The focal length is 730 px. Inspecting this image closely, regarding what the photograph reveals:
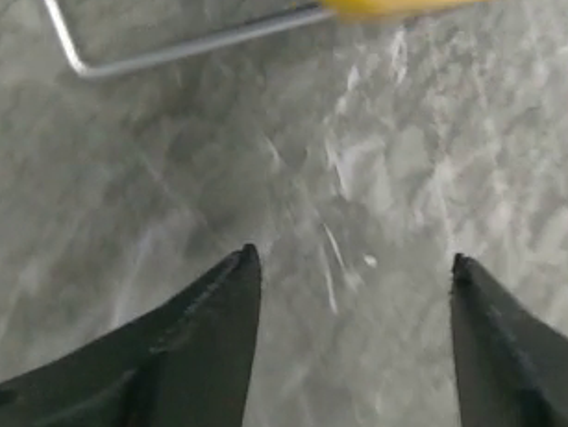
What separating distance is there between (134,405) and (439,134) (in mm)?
211

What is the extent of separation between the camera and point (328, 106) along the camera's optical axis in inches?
9.98

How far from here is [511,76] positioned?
286mm

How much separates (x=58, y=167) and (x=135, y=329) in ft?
0.414

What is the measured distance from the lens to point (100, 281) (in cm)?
22.6

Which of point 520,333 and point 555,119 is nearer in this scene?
point 520,333

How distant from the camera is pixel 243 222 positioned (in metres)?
0.243

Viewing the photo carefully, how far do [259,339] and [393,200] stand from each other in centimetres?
6.9

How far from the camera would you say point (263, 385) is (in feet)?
0.813

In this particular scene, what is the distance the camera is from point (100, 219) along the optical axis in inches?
8.87

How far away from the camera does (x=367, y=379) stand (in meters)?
0.264

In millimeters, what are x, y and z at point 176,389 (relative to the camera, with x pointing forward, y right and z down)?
(96, -13, 22)

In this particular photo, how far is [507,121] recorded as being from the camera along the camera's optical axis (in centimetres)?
28.6

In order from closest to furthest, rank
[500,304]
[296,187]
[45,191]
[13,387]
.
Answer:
[13,387], [500,304], [45,191], [296,187]

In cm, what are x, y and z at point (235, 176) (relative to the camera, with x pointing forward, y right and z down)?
(24.1, -1.5, -1.2)

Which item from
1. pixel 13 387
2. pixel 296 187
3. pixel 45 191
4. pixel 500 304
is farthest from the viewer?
pixel 296 187

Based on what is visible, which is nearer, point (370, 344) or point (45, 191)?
point (45, 191)

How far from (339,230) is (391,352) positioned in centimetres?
5.1

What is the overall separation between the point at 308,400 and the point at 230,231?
65 mm

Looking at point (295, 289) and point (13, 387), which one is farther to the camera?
point (295, 289)

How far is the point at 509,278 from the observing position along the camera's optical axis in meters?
0.289

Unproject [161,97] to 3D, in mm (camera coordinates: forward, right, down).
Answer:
(231, -37, -36)

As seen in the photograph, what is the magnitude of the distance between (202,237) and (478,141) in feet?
0.382
